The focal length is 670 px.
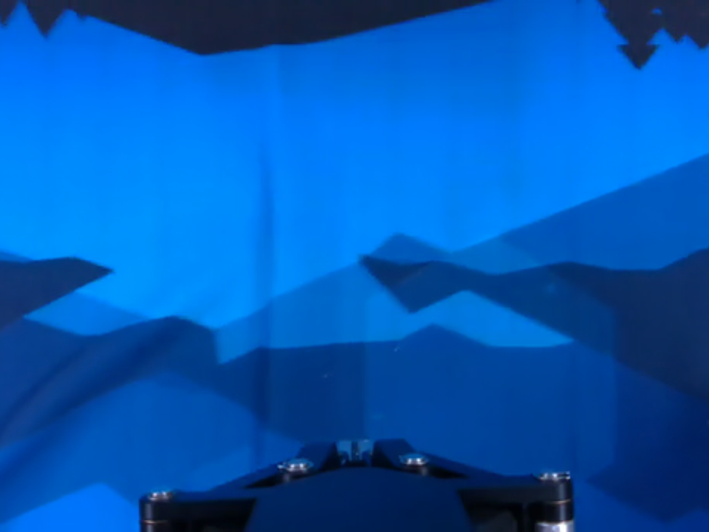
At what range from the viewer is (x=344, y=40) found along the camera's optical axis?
46.3 cm

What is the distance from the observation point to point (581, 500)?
445mm

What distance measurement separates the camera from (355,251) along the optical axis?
45.7 centimetres

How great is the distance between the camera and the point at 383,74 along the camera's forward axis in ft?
1.514

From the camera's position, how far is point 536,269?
45.3 centimetres

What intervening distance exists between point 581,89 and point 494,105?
60 mm

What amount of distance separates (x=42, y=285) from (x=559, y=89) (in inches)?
14.91

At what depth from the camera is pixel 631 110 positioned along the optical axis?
0.455m

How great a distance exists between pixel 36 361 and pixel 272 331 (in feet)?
0.533

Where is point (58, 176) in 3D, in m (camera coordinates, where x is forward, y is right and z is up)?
(0.465, -0.204, 0.062)

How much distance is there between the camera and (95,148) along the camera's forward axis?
46.5 cm

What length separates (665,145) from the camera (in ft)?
1.488

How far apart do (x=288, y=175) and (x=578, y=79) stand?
8.21 inches

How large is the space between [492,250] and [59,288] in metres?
0.298

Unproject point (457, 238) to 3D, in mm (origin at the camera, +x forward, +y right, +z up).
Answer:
(456, 70, 19)

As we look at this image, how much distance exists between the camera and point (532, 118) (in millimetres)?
457

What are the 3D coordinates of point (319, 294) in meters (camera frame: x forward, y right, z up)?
(0.456, -0.024, -0.020)

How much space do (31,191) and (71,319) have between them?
93mm
